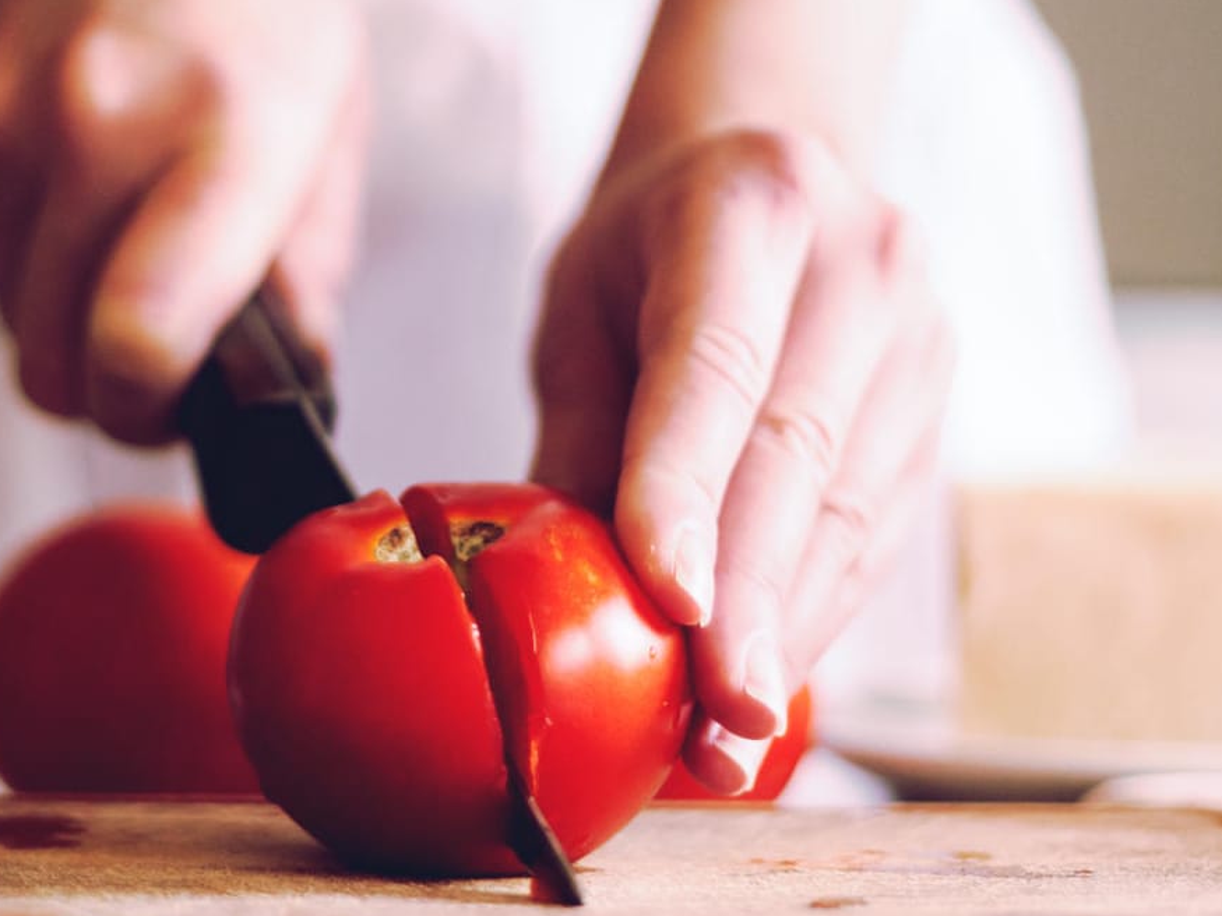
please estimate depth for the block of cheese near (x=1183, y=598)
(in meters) 0.78 m from the camera.
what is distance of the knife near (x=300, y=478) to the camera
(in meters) About 0.58 m from the camera.
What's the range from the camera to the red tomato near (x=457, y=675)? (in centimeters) 51 cm.
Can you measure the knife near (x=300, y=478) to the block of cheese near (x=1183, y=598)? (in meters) Best guess: 0.29 m.
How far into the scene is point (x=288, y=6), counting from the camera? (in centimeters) The camera is 64 cm from point (x=288, y=6).
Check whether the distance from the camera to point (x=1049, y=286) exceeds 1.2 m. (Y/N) N
